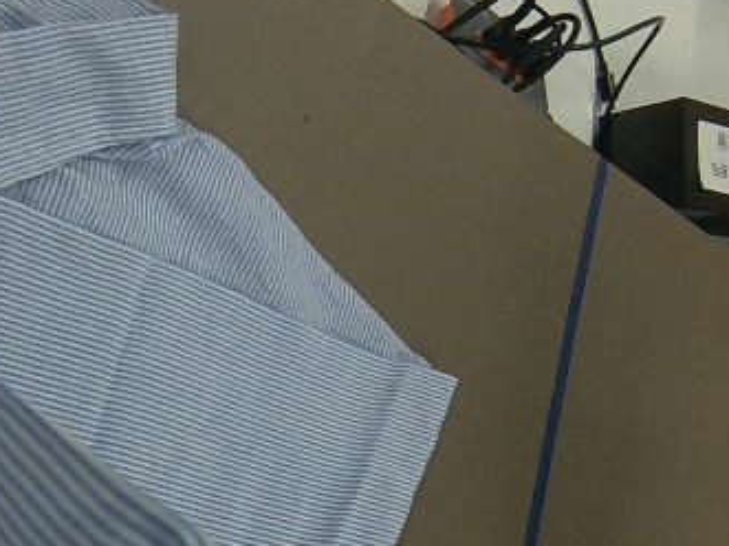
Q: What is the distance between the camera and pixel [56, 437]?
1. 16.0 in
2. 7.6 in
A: 2
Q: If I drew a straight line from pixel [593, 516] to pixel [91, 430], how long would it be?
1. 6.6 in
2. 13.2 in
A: 2
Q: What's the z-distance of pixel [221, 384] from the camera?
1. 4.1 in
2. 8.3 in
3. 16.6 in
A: 3
